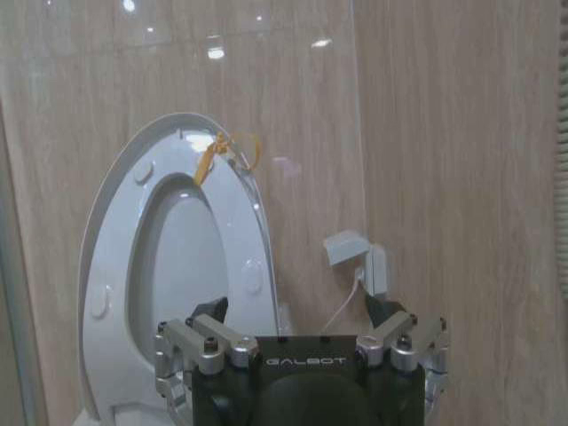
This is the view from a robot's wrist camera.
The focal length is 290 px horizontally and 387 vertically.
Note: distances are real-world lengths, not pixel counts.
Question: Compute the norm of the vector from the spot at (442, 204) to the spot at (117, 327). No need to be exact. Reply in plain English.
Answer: The straight-line distance between the spot at (442, 204) and the spot at (117, 327) is 634 mm.

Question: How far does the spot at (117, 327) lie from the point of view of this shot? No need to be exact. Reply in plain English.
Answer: The camera sees the spot at (117, 327) at a depth of 541 mm.

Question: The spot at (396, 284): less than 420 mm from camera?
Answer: no

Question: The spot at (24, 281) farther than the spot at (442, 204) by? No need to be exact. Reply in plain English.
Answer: The distance from the camera to the spot at (24, 281) exceeds that to the spot at (442, 204) by 339 mm.

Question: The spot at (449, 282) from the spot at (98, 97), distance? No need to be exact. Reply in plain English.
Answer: In the real scene, the spot at (449, 282) and the spot at (98, 97) are separated by 992 mm, point to point.

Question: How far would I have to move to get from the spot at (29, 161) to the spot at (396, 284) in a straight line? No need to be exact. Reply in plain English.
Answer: Taking depth into account, the spot at (29, 161) and the spot at (396, 284) are 1097 mm apart.

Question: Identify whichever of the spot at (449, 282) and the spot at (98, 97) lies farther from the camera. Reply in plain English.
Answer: Of the pair the spot at (449, 282) and the spot at (98, 97), the one farther out is the spot at (98, 97).

